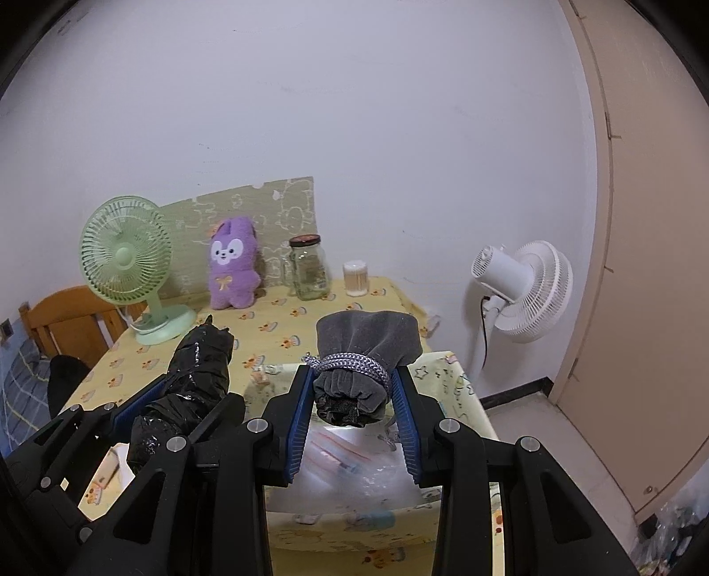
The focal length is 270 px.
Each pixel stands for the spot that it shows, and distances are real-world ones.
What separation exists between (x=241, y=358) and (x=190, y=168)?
1.705 feet

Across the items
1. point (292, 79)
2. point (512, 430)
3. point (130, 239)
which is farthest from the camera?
point (512, 430)

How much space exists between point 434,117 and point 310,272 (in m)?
0.530

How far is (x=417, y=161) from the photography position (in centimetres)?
63.1

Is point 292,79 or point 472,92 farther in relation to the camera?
point 472,92

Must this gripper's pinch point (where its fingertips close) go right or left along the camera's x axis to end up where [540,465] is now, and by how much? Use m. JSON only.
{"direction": "right", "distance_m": 0.052}

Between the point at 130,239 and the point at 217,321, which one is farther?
the point at 217,321

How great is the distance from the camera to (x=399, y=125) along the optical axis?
1.918 feet

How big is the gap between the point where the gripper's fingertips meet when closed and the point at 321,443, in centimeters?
16.0

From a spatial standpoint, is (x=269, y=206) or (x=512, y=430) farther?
(x=512, y=430)

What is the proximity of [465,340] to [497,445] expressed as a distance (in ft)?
2.961

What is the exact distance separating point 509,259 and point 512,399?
87.1cm

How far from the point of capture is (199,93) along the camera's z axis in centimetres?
46.5

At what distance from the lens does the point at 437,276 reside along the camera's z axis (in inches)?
30.66

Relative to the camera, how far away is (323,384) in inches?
4.31

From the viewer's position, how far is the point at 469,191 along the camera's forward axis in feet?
2.222

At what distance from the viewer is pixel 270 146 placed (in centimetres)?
57.3

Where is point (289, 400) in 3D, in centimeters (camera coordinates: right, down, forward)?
(-2.3, 3.4, 9.3)

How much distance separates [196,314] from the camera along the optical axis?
60.3 cm

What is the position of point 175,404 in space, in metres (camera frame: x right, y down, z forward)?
(-0.081, 0.045, 0.100)

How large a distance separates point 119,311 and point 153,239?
48.1 centimetres

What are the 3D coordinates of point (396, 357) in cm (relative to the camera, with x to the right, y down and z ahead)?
(1.9, 2.3, 11.7)

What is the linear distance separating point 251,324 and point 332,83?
2.019 feet

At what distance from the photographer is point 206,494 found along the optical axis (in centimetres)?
6.1

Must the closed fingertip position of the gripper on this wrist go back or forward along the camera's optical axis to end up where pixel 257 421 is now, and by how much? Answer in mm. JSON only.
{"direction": "back", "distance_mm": 51}

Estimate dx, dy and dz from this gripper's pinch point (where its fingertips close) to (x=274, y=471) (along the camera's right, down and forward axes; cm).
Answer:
(-2.3, 1.0, -6.6)

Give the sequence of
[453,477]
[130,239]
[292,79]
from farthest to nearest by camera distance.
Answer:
[292,79] → [130,239] → [453,477]
